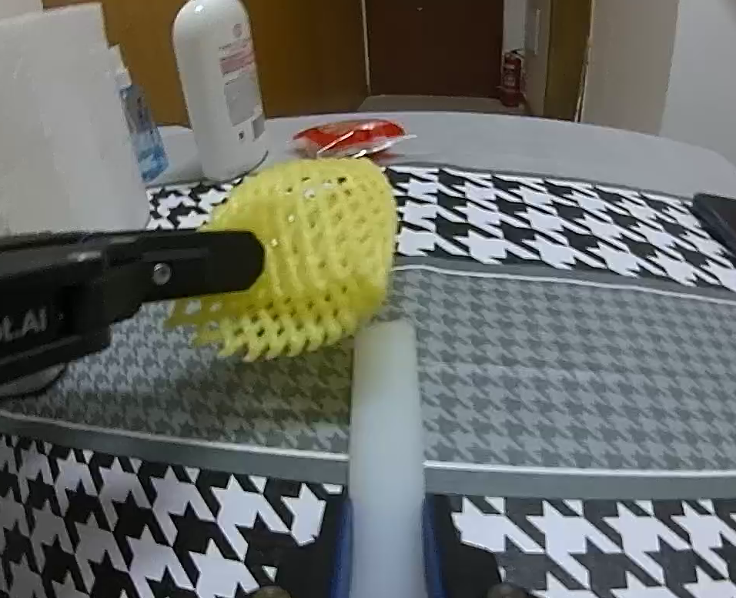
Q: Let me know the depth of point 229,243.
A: Looks like 13.4 centimetres.
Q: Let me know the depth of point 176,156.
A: Looks like 42.1 centimetres.
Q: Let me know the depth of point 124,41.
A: Looks like 120.1 centimetres.
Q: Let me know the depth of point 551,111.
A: Looks like 246.3 centimetres.
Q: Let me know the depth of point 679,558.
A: Looks like 10.1 centimetres.
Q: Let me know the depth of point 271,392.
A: Looks like 16.7 centimetres.
